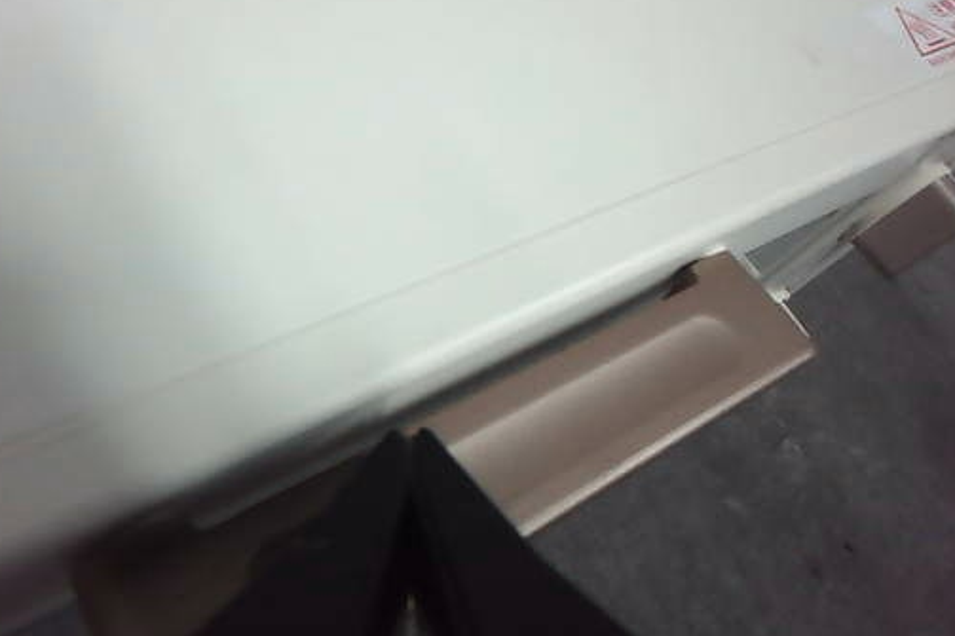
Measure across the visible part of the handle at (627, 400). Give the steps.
Actual size: about 2.3 cm
Endpoints: (587, 337), (660, 453)
Apparent size = sqrt((660 - 587)^2 + (453 - 337)^2) = 137 px
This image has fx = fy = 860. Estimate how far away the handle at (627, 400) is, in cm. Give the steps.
Depth = focal length * actual size / apparent size = 860 * 2.3 / 137 = 14.4 cm
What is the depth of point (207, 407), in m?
0.12
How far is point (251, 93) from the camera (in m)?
0.15
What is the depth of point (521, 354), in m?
0.15
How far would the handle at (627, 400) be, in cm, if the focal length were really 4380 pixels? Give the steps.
Depth = focal length * actual size / apparent size = 4380 * 2.3 / 137 = 73.5 cm
